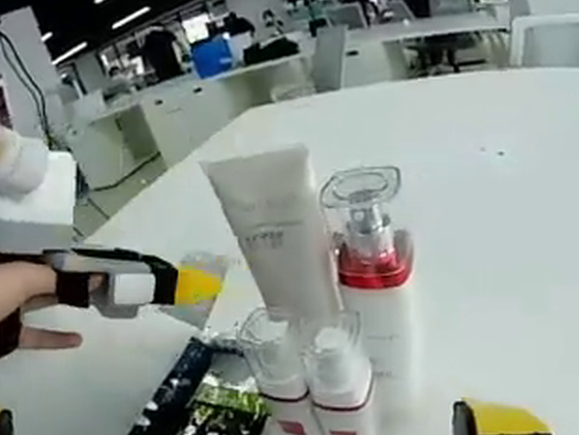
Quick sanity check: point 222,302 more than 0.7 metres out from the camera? No
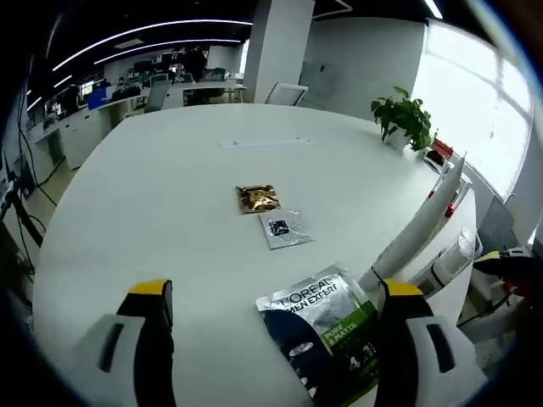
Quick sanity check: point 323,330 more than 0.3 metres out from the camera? No
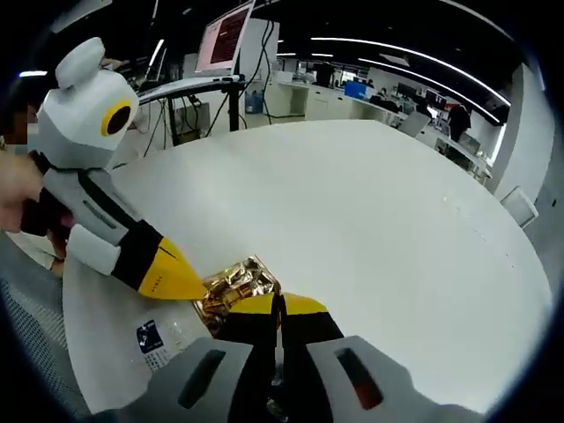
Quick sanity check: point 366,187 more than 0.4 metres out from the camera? No
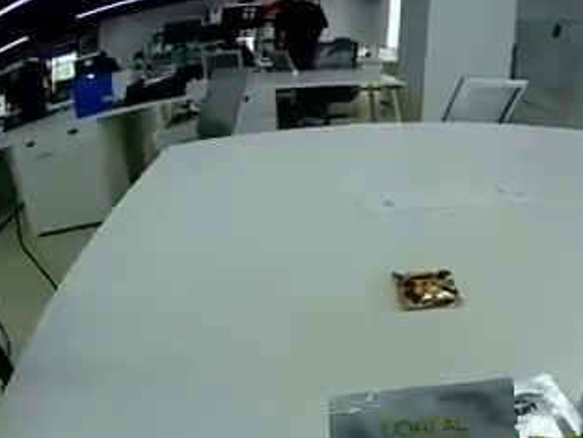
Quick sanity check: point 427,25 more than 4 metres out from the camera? No
